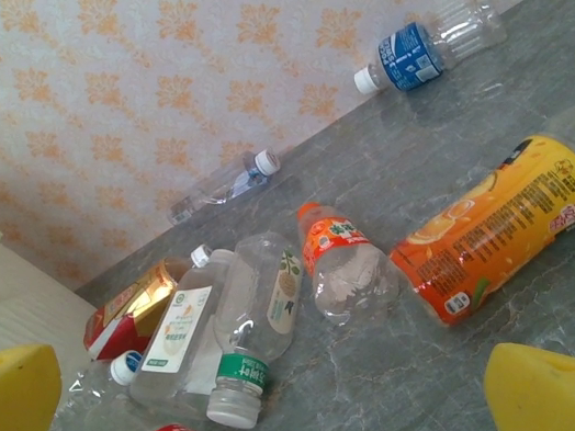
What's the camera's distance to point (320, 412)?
12.7 in
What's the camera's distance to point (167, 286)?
18.7 in
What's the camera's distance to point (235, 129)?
23.2 in
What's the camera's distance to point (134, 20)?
19.3 in
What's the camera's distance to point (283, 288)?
15.0 in
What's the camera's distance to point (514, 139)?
14.4 in
